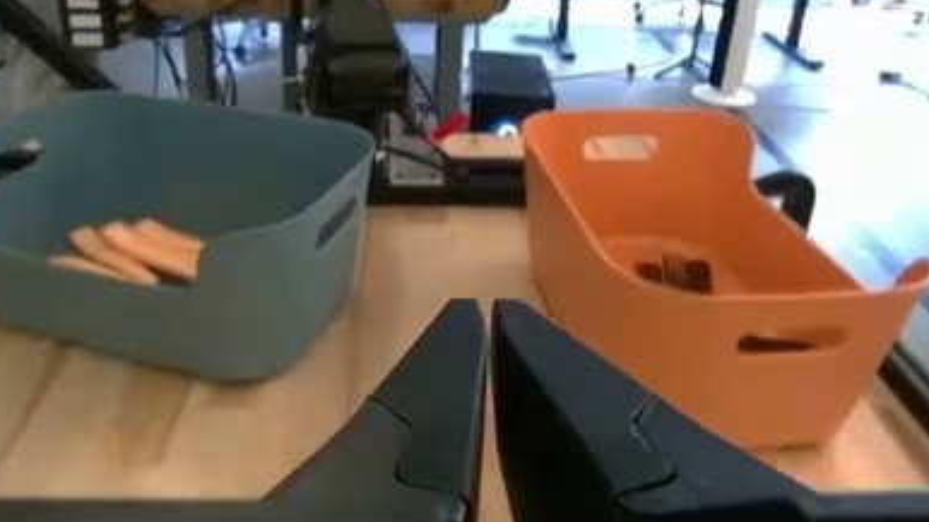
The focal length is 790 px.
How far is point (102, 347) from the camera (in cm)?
50.3
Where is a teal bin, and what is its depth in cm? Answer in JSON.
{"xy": [246, 176], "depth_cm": 61.7}
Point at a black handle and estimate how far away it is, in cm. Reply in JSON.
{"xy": [785, 184], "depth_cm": 72.8}
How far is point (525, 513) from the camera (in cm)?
8.7
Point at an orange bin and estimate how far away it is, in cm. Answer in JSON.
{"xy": [754, 335], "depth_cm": 39.9}
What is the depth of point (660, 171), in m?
0.644
